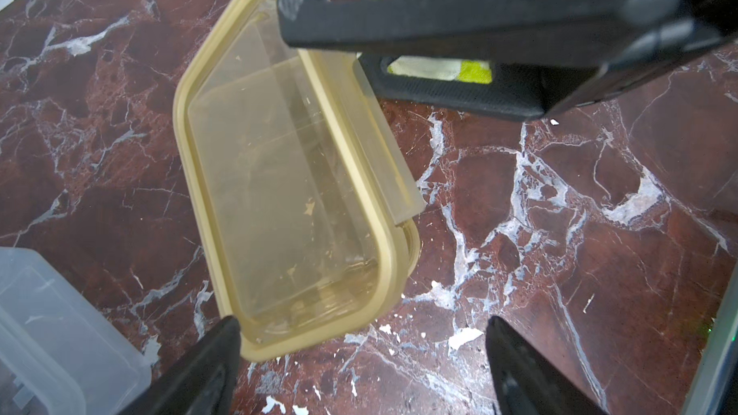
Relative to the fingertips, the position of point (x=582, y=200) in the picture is higher.
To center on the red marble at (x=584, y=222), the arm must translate right.
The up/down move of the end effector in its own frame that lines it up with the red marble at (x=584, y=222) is 2 inches down.
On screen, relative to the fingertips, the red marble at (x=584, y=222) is higher.
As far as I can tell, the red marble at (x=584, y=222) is 9 inches from the camera.
